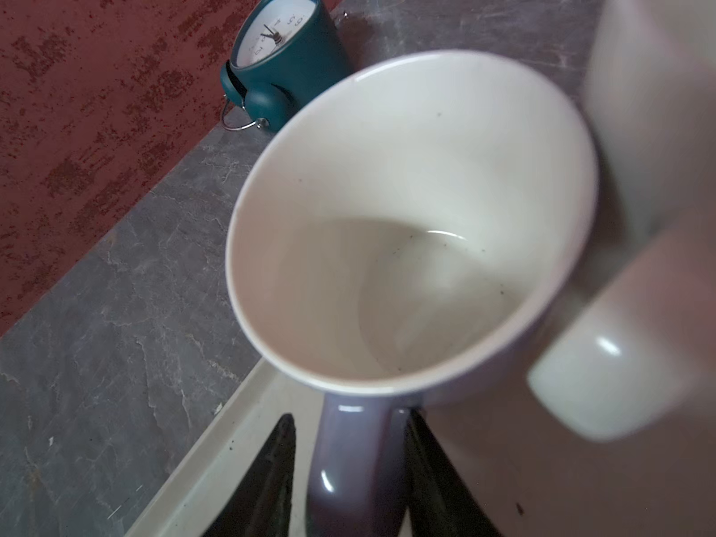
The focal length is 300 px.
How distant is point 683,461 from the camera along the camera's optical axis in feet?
0.323

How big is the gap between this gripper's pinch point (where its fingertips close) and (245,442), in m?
0.081

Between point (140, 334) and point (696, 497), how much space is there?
285 mm

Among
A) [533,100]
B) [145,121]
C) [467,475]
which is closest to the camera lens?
[533,100]

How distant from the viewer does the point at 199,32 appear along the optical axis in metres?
0.303

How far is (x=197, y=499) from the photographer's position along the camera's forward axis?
0.481ft

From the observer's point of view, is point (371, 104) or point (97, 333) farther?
point (97, 333)

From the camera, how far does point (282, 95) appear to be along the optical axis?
0.214 metres

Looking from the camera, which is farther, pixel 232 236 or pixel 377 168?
pixel 377 168

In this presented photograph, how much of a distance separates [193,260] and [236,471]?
0.145 metres

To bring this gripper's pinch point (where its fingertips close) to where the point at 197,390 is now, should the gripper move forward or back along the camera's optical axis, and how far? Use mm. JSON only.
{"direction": "forward", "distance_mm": 81}

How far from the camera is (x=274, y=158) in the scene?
0.294ft

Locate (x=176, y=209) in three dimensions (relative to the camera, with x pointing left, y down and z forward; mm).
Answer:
(165, -50, 263)

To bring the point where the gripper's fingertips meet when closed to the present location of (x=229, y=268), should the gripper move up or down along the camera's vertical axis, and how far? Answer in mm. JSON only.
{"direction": "up", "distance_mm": 48}

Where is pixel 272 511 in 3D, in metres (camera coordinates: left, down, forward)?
(0.019, 0.051, 0.068)

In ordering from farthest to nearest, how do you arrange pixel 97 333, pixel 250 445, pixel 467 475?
pixel 97 333
pixel 250 445
pixel 467 475

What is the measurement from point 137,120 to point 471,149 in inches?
14.57

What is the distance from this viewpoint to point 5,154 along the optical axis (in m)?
0.259

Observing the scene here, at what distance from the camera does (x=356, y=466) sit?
62 millimetres

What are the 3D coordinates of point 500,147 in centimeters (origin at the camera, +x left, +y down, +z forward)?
(-3.6, -2.9, 7.7)

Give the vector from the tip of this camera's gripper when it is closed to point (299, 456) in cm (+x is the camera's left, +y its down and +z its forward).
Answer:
(2.1, 3.2, 4.2)

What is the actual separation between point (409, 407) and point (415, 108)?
0.076 metres

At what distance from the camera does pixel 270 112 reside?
216mm

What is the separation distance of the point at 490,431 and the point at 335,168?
108mm

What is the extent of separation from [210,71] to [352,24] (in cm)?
16.8

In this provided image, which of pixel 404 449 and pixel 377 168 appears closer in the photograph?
pixel 404 449

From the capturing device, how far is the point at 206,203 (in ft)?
0.820
